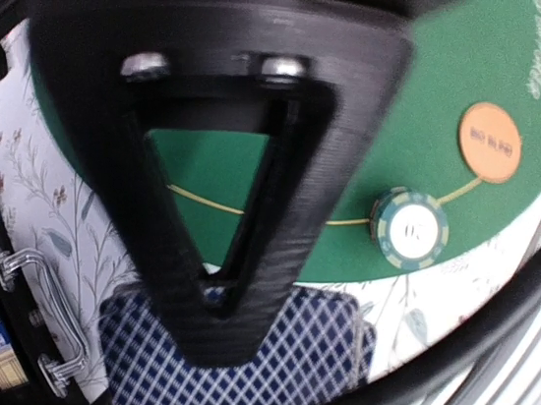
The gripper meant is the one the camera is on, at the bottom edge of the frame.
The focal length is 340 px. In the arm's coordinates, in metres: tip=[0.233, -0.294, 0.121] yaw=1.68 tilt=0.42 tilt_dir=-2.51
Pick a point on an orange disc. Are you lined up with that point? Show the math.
Orange disc: pixel (489, 133)
Where the gripper would land: (266, 299)
Error right in the image ≈ 0.146 m
Error up in the image ≈ 0.107 m
Image right, in the arm's axes = (cos(yaw), sin(yaw)) = (cos(1.68), sin(1.68)) = (-0.109, 0.994)
Image up, in the arm's axes = (-sin(yaw), cos(yaw)) = (-0.994, -0.109)
Move = error right · image right + error up · image up = 0.146 · (-0.109, 0.994) + 0.107 · (-0.994, -0.109) = (-0.122, 0.133) m
Goal = tip + move = (0.233, -0.294) + (-0.122, 0.133) = (0.111, -0.161) m
Distance to move = √((-0.122)² + 0.133²) = 0.180 m
Lined up (within 0.02 m)? 0.180 ≥ 0.02, so no
